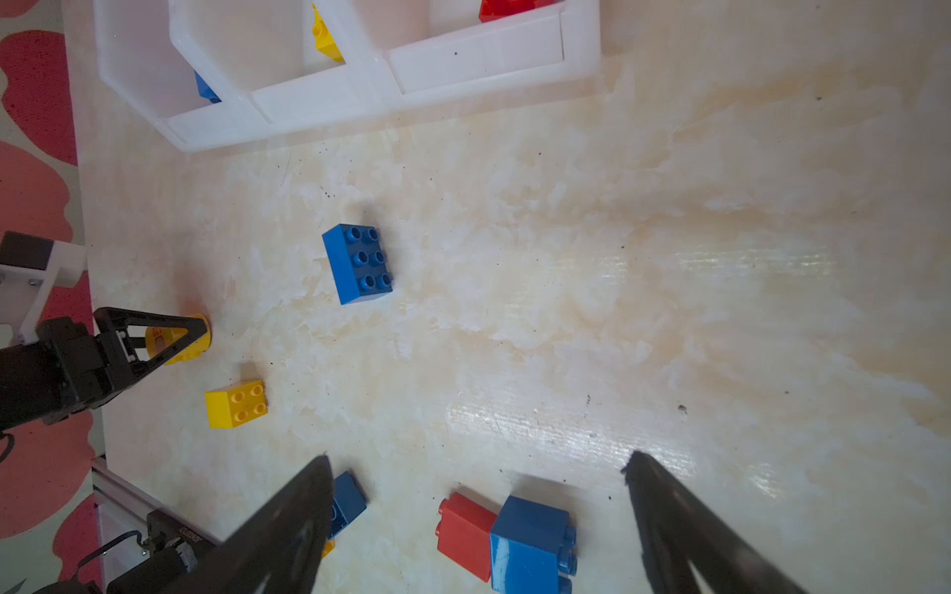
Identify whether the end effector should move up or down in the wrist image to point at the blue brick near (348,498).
Down
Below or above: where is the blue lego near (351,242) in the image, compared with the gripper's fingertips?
Above
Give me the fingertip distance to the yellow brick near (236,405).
30.5cm
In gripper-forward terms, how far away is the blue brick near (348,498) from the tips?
10.2cm
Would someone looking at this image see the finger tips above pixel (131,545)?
Yep
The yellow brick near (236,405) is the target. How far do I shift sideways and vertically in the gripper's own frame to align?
Left 21.7cm, down 13.9cm
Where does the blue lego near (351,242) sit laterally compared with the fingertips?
Left 8.3cm
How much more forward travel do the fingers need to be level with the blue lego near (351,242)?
15.2cm
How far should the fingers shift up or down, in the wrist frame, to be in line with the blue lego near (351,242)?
Up 1.0cm
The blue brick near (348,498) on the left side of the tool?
Yep
